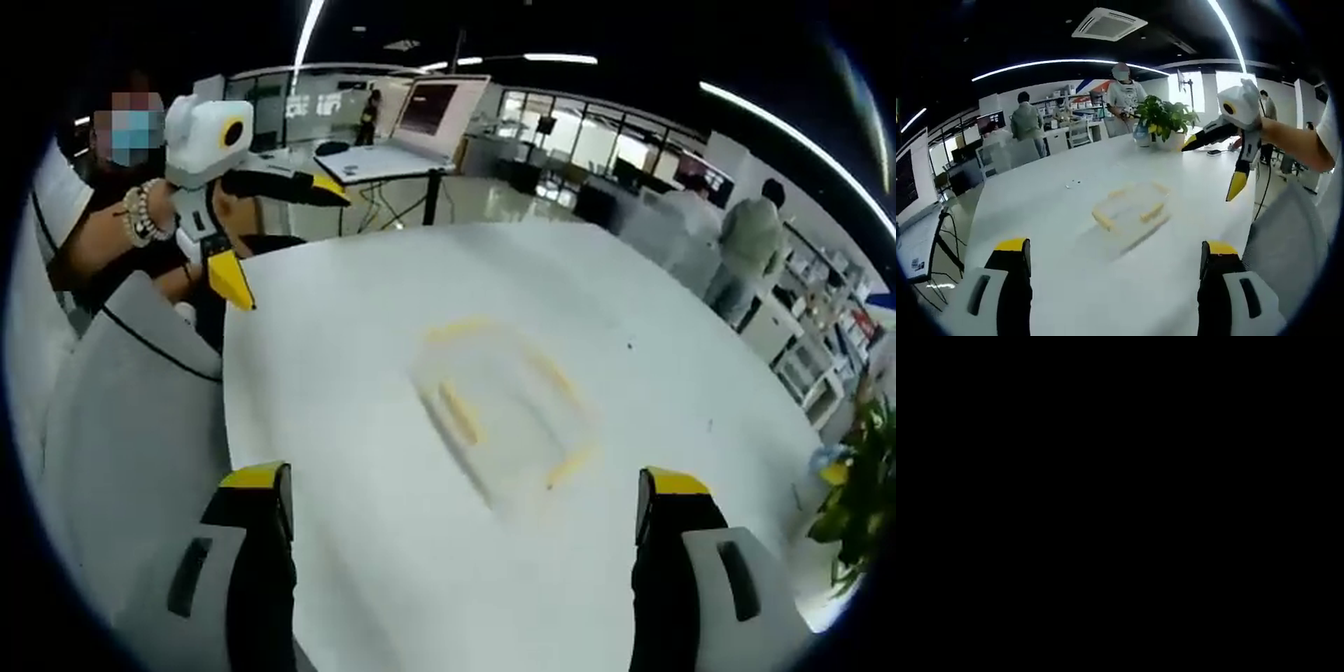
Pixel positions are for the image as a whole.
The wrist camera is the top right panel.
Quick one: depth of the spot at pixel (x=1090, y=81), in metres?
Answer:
4.959 metres.
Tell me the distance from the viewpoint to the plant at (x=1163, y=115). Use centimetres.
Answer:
76.2 centimetres.
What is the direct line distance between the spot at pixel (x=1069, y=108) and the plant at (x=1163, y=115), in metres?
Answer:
4.626 metres.
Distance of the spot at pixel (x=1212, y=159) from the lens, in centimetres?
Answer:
67.2 centimetres.
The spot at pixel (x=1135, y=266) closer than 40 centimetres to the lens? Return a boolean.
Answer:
True
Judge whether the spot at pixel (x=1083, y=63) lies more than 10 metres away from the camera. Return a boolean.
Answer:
False
